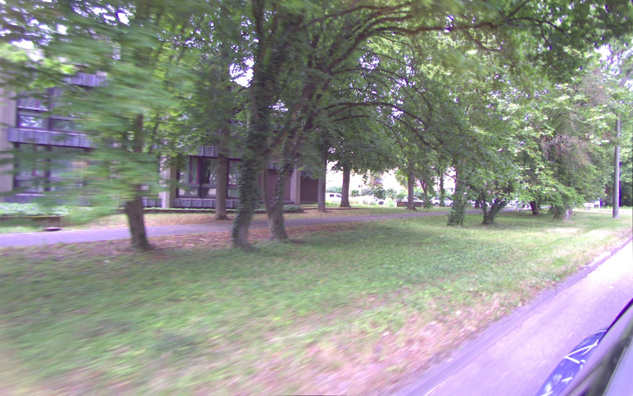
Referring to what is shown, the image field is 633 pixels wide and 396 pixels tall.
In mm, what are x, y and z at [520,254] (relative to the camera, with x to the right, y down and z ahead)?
(5157, 1432, 8113)

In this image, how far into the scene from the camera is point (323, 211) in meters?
22.0

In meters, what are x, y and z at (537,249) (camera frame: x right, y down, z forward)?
(5.78, 1.37, 8.39)

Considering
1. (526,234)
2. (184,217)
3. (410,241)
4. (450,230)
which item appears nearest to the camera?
(410,241)

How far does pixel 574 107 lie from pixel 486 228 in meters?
7.19

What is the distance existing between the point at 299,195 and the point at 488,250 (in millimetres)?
25641

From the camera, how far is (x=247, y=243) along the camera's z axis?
394 inches

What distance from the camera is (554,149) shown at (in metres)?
15.7

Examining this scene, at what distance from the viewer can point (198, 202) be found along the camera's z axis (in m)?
19.7

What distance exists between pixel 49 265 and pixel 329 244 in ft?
22.1

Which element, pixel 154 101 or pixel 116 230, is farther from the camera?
pixel 116 230

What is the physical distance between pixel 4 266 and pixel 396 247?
8.80m

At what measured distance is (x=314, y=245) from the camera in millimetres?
9883

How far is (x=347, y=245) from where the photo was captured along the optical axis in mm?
9620

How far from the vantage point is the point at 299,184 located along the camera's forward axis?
109 feet

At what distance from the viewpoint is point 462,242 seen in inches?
386

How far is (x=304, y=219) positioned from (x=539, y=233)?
9741 millimetres

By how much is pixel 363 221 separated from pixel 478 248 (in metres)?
7.75

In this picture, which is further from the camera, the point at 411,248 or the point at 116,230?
the point at 116,230

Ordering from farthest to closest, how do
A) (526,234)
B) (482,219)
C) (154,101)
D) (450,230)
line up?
1. (482,219)
2. (450,230)
3. (526,234)
4. (154,101)

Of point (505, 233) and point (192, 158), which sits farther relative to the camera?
point (192, 158)

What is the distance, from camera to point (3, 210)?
12.3 meters

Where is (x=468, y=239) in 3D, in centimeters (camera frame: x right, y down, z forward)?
(487, 137, 1022)
